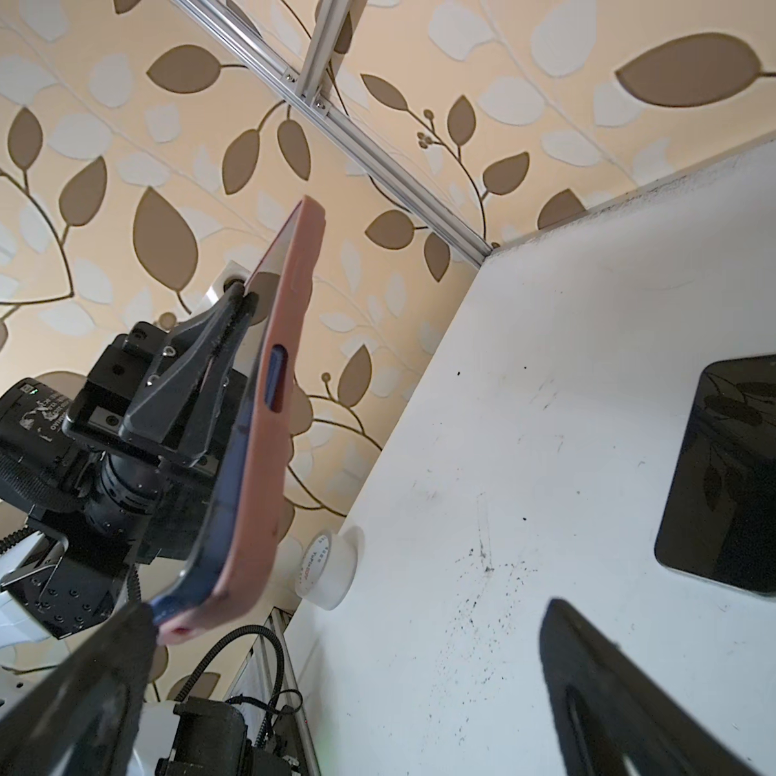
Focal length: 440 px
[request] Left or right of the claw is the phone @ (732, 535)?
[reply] Right.
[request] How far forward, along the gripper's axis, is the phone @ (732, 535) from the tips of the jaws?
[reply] Around 12.7cm.
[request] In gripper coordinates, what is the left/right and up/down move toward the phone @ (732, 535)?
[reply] 23.1cm to the right; 10.6cm down.
